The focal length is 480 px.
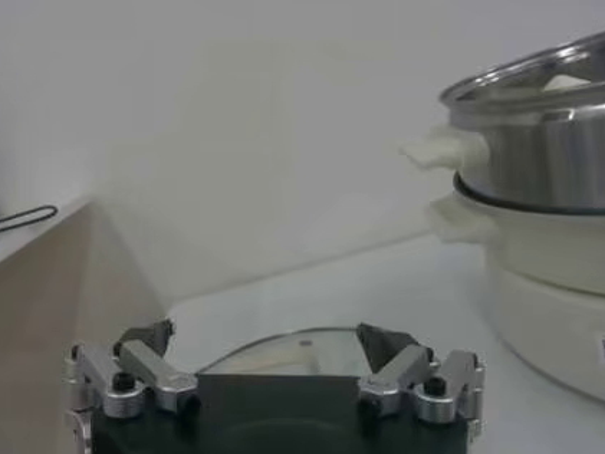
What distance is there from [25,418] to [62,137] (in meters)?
0.51

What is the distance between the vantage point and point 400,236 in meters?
0.69

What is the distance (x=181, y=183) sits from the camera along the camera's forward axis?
676mm

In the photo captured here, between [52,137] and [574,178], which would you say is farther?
[52,137]

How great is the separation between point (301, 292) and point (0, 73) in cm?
53.2

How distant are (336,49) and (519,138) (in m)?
0.39

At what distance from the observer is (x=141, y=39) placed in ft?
2.06

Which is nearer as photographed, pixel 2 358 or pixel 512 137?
pixel 512 137

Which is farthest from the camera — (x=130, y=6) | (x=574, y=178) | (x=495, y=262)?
(x=130, y=6)

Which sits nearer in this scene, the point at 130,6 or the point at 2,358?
the point at 130,6

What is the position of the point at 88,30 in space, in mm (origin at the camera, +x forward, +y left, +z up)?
(622, 298, 273)

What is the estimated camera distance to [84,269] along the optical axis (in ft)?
2.34

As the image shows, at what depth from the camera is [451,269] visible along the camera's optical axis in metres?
0.56

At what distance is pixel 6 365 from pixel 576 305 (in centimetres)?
83.1

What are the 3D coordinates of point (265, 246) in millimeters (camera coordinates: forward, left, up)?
(698, 57, -28)

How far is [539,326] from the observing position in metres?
0.35

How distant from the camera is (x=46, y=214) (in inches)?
20.23

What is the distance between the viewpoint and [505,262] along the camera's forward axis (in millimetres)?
360

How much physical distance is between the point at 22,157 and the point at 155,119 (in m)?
0.22

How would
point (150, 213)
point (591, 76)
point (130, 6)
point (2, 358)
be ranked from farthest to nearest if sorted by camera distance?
point (2, 358)
point (150, 213)
point (130, 6)
point (591, 76)

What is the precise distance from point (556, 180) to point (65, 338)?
2.414ft

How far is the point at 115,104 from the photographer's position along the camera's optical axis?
2.124ft

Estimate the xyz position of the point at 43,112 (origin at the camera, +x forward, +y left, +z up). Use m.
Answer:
(0.650, 0.379, 0.167)
